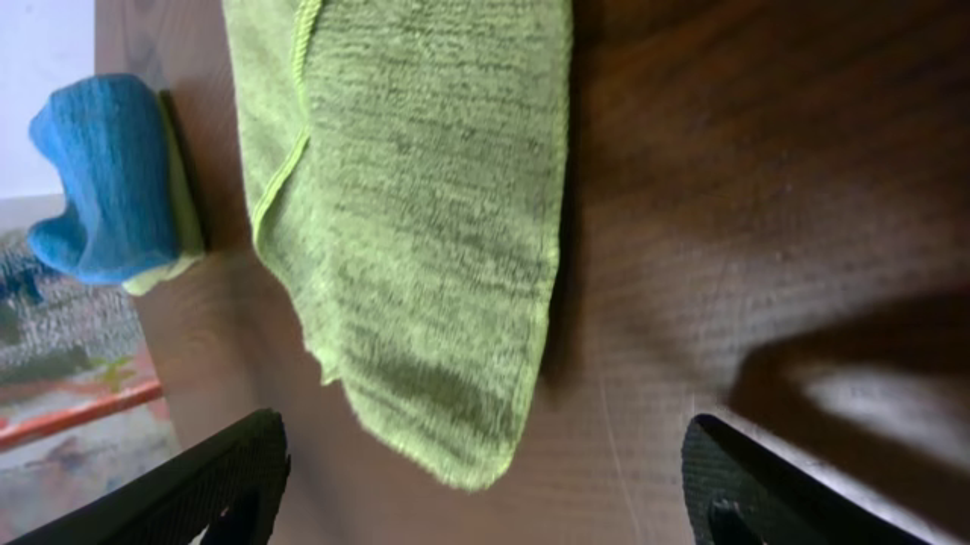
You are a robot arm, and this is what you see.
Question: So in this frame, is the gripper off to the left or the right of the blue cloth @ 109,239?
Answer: right

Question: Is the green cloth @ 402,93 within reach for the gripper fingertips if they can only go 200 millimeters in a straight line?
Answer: yes

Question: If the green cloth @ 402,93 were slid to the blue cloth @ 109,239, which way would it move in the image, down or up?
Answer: down

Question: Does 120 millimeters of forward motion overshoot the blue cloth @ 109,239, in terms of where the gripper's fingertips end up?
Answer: no

